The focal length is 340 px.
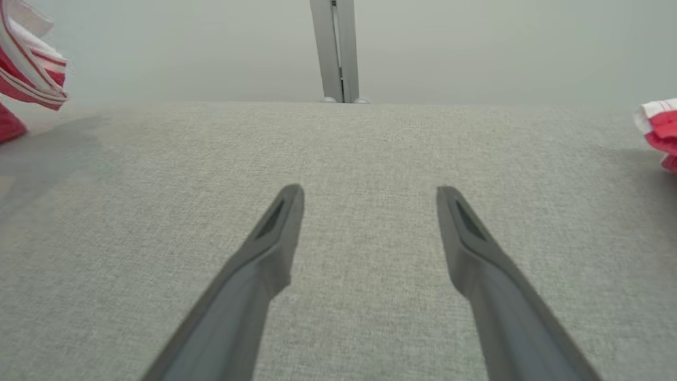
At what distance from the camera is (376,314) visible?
0.177m

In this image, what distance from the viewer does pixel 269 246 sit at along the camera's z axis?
0.084m

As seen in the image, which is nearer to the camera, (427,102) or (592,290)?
(592,290)

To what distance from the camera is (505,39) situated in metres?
0.557

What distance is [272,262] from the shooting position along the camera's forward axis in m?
0.083

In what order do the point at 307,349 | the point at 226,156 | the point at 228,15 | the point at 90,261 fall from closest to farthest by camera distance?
the point at 307,349, the point at 90,261, the point at 226,156, the point at 228,15

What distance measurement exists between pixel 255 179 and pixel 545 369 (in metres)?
0.240

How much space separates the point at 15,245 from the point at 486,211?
1.074 feet

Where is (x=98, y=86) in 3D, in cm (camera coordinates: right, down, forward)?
(-55.9, -24.4, 79.3)

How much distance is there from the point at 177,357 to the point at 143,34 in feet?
2.646

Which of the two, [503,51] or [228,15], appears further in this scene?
[228,15]

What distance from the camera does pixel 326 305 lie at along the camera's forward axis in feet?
0.602

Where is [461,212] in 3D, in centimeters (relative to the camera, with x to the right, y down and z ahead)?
(3.4, 0.6, 9.3)

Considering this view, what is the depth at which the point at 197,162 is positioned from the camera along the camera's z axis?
0.299 metres

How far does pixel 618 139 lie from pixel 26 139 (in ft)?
1.979

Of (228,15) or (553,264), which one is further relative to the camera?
(228,15)

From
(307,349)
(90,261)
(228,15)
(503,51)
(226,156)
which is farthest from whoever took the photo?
(228,15)

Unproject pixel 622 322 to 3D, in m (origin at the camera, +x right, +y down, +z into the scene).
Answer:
(0.140, 0.065, 0.159)

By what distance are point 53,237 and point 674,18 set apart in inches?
33.18

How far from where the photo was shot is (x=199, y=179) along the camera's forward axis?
27.9 centimetres

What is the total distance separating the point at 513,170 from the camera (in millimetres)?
253

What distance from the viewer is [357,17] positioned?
0.586 meters

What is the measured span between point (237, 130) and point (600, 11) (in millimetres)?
598
